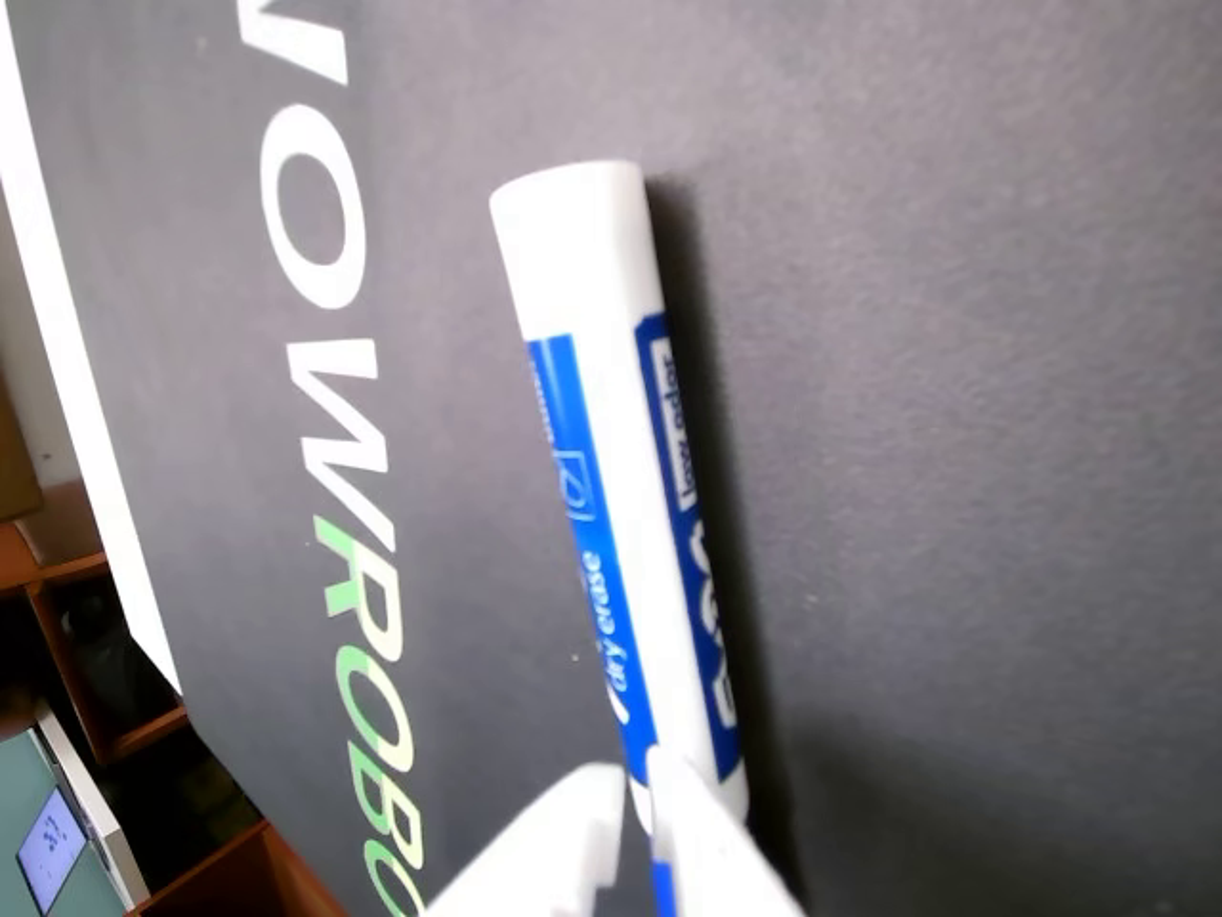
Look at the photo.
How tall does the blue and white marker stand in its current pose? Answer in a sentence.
I'd say 1.7 centimetres.
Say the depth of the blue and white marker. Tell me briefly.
7.6 centimetres from the camera.
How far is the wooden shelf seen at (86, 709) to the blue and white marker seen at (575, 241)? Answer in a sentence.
My estimate is 177.1 centimetres.
